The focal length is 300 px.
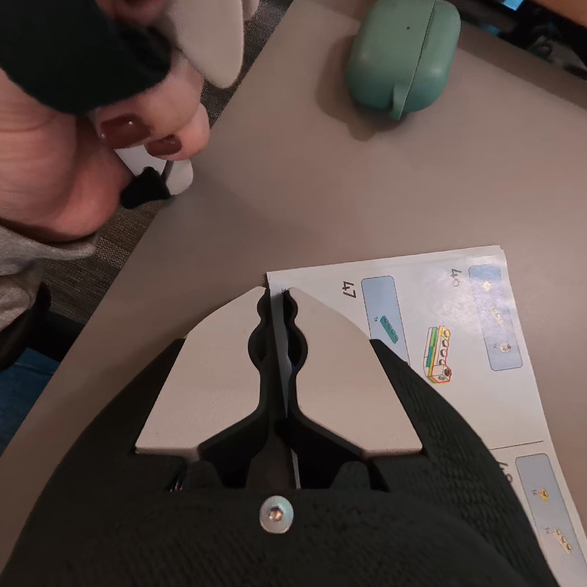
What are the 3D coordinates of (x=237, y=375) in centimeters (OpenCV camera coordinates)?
(-1.6, 2.3, 8.0)

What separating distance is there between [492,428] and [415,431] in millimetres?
109

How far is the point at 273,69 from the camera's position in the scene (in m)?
0.176

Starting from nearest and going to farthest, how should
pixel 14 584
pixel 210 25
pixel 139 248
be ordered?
pixel 14 584 < pixel 210 25 < pixel 139 248

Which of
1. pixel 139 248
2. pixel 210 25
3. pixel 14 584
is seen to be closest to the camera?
pixel 14 584

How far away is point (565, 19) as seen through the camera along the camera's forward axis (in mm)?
184

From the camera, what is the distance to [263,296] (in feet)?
0.386

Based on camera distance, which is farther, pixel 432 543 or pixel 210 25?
pixel 210 25

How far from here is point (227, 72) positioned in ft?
0.250

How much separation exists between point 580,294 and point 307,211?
15.2 cm

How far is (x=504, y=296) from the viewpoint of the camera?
6.36 inches

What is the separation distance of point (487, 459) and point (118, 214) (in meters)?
1.005

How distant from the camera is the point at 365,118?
0.176 meters

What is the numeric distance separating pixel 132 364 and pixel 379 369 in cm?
11.3

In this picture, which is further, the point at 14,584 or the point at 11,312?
the point at 11,312

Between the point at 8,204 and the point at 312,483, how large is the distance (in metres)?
0.157

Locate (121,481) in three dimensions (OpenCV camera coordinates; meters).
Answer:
(-0.034, 0.037, 0.054)

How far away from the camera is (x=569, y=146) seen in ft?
0.610

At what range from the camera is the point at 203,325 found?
0.099 meters

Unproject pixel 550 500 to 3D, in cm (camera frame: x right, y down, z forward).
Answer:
(11.8, 9.6, 13.7)

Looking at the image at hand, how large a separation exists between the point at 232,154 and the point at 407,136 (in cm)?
9.9

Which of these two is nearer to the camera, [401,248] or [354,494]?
[354,494]

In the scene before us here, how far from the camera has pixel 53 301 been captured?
0.788m
